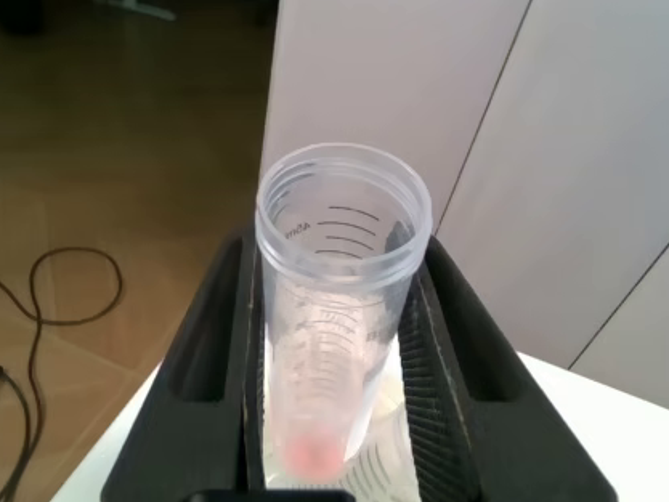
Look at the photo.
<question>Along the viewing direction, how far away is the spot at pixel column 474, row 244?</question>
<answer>114.5 centimetres</answer>
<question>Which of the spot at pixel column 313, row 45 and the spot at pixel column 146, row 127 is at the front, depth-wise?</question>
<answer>the spot at pixel column 313, row 45</answer>
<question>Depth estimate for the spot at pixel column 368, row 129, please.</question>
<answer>94.3 centimetres</answer>
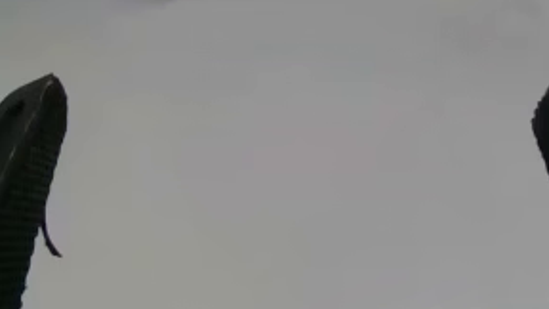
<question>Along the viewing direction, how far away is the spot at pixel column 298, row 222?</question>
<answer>29.5 centimetres</answer>
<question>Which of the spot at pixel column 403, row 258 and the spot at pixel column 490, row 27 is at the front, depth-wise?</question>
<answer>the spot at pixel column 403, row 258</answer>
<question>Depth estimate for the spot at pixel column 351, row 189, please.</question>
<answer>30.8 centimetres</answer>
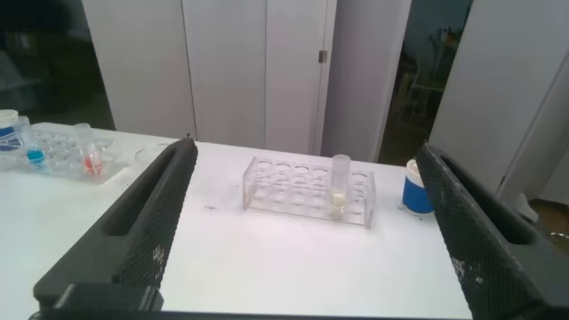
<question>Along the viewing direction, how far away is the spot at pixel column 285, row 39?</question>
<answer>117.8 centimetres</answer>
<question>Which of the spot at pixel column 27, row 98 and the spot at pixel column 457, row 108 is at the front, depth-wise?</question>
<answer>the spot at pixel column 457, row 108</answer>
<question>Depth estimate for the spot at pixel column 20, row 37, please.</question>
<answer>272.0 centimetres</answer>
